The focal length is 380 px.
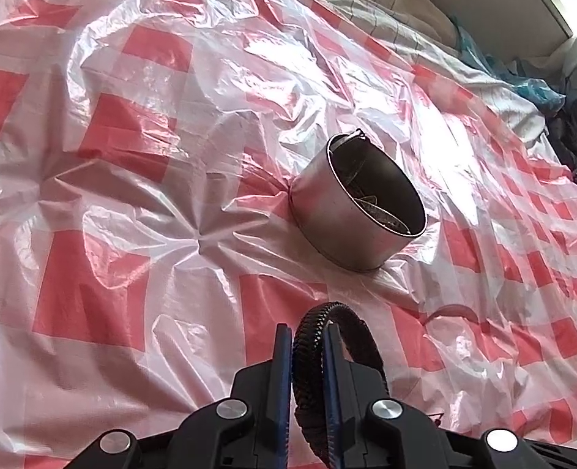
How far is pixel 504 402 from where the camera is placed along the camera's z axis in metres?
0.247

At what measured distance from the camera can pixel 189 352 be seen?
173 millimetres

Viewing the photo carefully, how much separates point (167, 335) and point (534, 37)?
1542 millimetres

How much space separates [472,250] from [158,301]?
0.335 m

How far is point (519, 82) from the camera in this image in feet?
3.281

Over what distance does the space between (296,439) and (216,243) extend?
0.399 ft

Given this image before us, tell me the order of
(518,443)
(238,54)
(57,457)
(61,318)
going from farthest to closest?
1. (238,54)
2. (61,318)
3. (57,457)
4. (518,443)

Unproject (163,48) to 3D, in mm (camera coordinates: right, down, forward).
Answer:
(-103, -152, 270)

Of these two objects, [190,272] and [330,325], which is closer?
[330,325]

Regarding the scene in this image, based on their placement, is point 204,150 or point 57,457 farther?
point 204,150

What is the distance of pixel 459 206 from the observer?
414 mm

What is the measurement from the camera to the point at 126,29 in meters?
0.257

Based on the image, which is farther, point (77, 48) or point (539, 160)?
point (539, 160)

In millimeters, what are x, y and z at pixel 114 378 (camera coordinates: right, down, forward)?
(-76, 62, 143)

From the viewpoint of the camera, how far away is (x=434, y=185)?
1.400ft

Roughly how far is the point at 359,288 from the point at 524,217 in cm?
47.4

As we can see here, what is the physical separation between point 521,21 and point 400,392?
1.402 m

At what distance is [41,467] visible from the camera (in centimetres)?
10.4

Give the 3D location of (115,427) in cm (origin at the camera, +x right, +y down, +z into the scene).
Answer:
(-7.4, 8.0, 13.2)

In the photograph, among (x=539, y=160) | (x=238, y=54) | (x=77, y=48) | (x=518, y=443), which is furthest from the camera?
(x=539, y=160)

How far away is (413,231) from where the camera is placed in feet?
0.931

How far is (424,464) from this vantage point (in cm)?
5.8

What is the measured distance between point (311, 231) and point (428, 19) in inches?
36.83
